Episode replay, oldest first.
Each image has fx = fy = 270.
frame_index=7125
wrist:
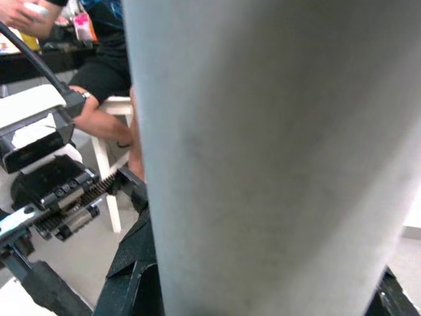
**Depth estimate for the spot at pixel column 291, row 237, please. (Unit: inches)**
2.1

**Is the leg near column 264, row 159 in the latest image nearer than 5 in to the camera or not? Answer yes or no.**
Yes

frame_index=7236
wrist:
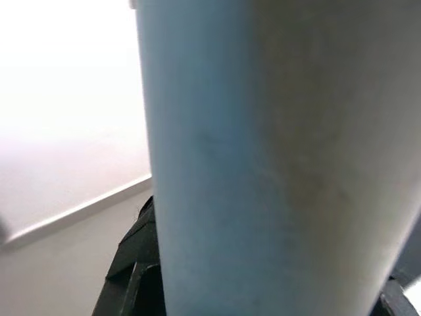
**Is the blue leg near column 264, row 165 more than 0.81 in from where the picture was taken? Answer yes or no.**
Yes

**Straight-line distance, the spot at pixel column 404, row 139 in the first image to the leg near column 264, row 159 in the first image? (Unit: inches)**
1.0

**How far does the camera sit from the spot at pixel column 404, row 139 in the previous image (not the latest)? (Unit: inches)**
1.8

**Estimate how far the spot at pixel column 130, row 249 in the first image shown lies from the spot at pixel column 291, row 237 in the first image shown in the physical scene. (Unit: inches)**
1.6

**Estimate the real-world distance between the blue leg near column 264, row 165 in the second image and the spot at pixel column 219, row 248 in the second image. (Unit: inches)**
0.8

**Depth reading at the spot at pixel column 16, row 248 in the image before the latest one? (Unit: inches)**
6.5

